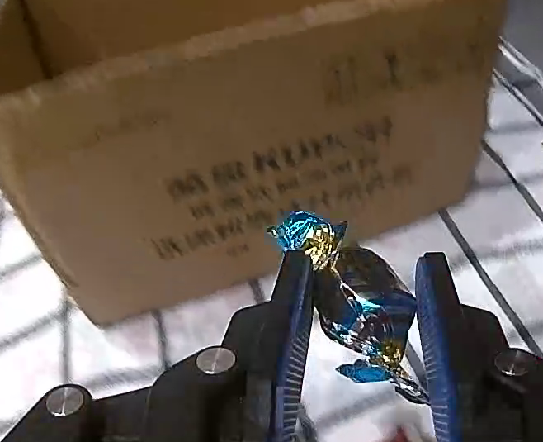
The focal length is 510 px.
A string stretched from pixel (390, 197) to pixel (281, 201) would measure 65 mm.
Measured from the camera, pixel (183, 25) is 302 mm away.
With pixel (528, 332) set to zero depth, pixel (63, 291) sits at 49 mm.
Comparing pixel (154, 140) and pixel (281, 201), the more distant object is pixel (281, 201).
Pixel (41, 401) lies at roughly 78 mm from the camera.
Pixel (390, 197) lies at roughly 265 mm from the camera.
The real-world distance between pixel (41, 401) and pixel (528, 332) is approximately 241 mm.
